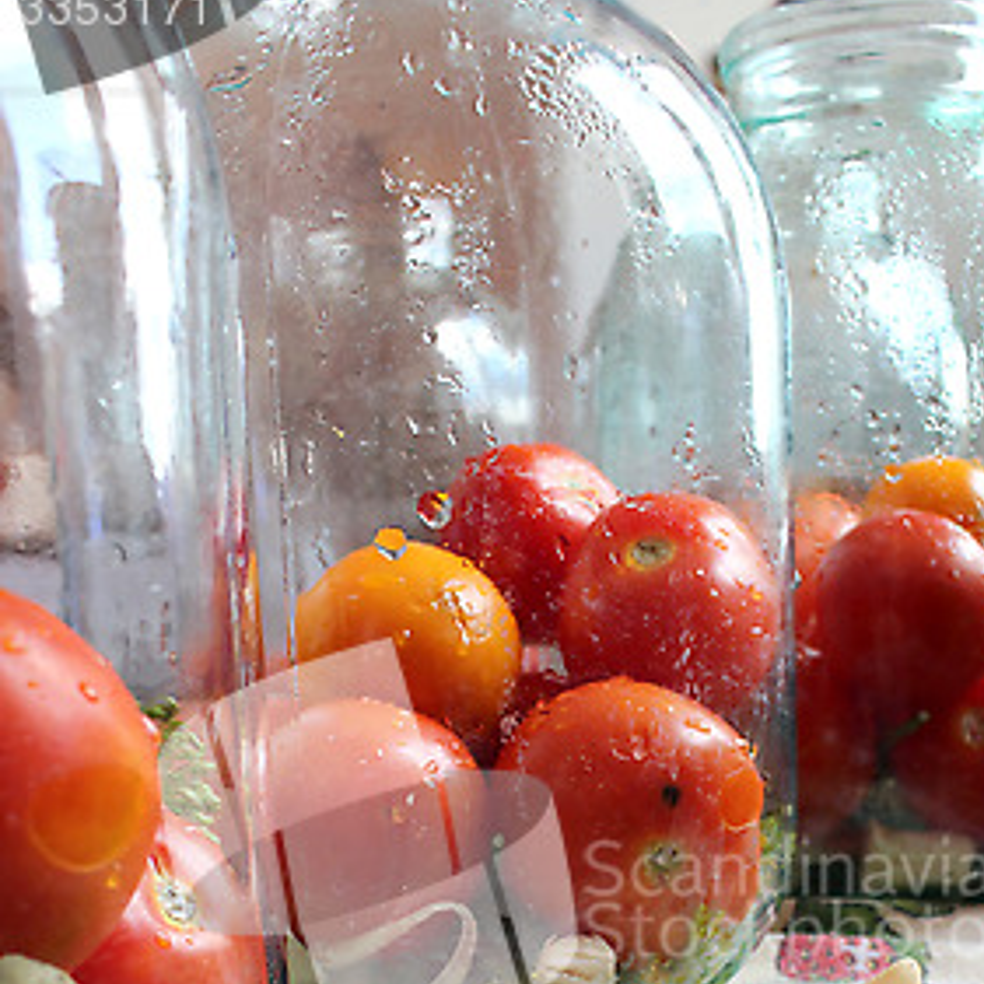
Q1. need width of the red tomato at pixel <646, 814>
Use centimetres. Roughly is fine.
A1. Approx. 6 cm

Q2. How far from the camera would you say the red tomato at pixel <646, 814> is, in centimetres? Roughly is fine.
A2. Approx. 56 cm

